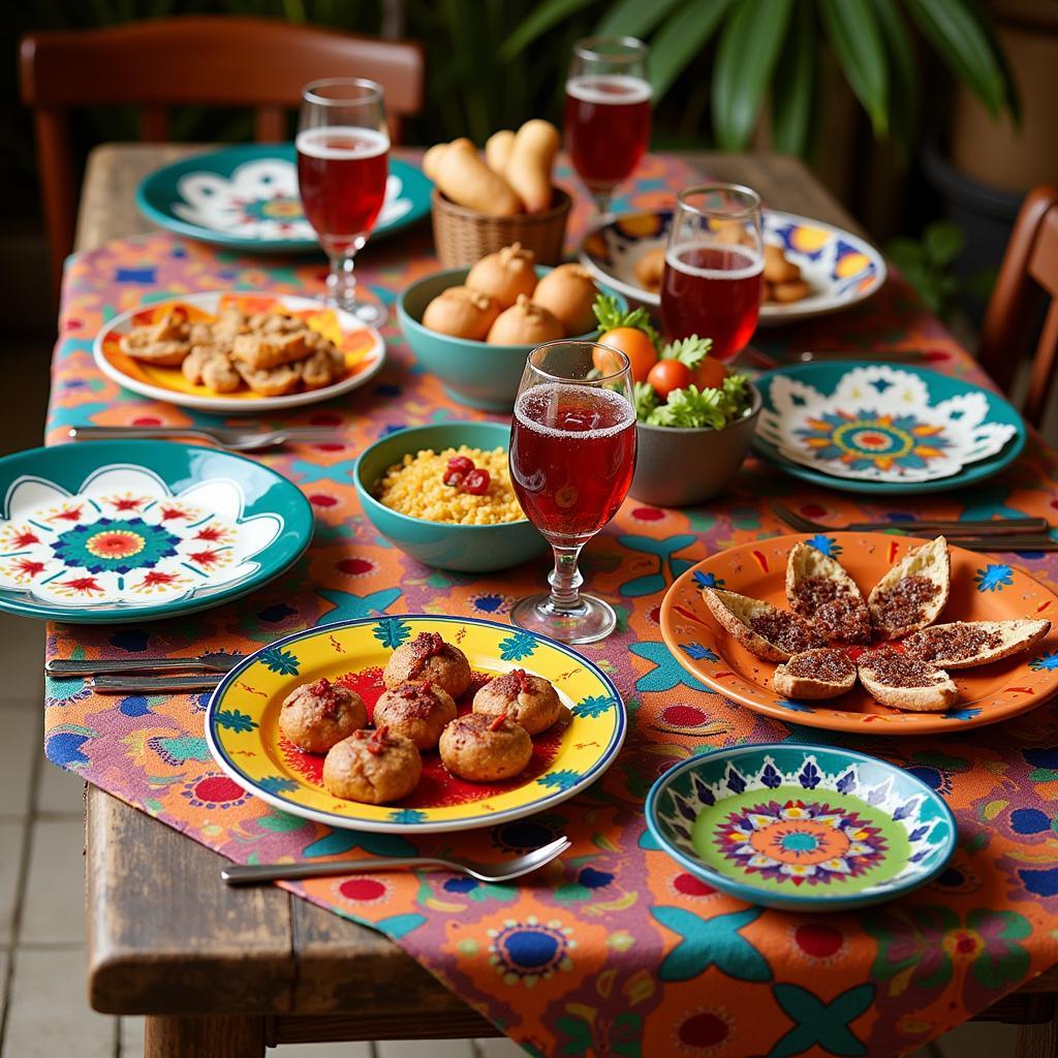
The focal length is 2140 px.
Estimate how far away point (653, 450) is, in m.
1.587
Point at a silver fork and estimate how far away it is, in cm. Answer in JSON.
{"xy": [395, 864], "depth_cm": 120.8}
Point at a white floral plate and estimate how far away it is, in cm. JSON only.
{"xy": [883, 424], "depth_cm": 175.9}
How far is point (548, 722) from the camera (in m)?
1.293
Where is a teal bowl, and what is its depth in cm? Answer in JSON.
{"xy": [463, 354], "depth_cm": 171.5}
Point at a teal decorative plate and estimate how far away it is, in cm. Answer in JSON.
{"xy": [802, 826], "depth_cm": 124.1}
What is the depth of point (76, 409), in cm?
174.0
